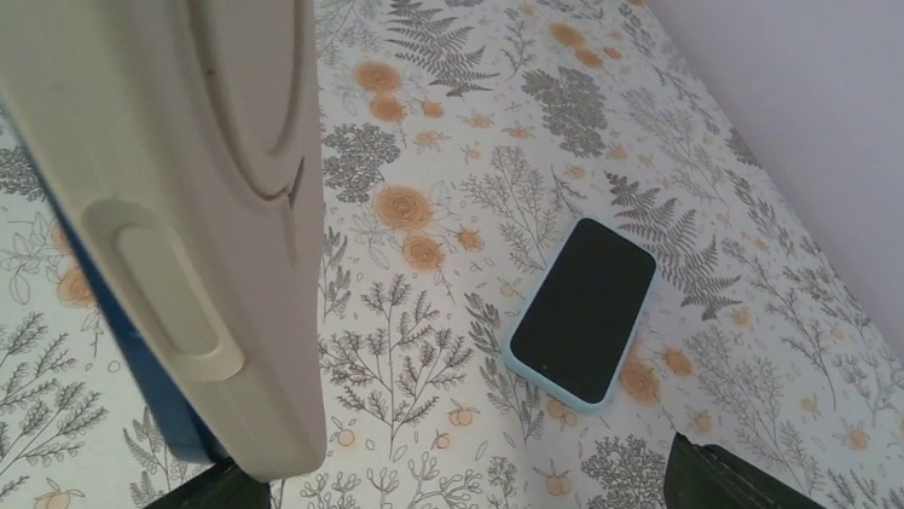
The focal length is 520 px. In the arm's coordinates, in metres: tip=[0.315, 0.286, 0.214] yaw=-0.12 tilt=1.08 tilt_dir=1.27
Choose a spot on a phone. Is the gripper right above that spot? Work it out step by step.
Phone: at (571, 333)
Spot straight below the gripper: below the picture
Gap right in the picture ≈ 0.119 m
Gap up in the picture ≈ 0.151 m
Picture right, in the arm's axes = (cos(yaw), sin(yaw)) = (cos(-0.12), sin(-0.12)) = (0.993, -0.120)
Picture up, in the arm's axes = (-sin(yaw), cos(yaw)) = (0.120, 0.993)
Move = gap right × picture right + gap up × picture up = 0.119 × (0.993, -0.120) + 0.151 × (0.120, 0.993) = (0.136, 0.136) m
New position = tip + move = (0.315, 0.286) + (0.136, 0.136) = (0.451, 0.422) m
Length of the move = √(0.136² + 0.136²) = 0.192 m
Lined up (within 0.02 m)? 0.192 ≥ 0.02, so no
